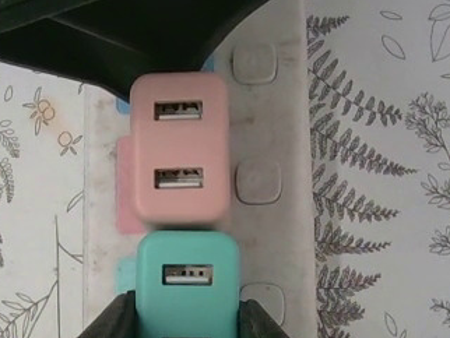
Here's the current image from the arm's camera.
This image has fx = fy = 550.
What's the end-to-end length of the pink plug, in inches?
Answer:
1.6
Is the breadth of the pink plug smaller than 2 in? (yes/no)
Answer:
yes
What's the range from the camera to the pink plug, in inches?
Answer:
5.5
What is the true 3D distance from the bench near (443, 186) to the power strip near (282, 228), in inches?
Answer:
3.0
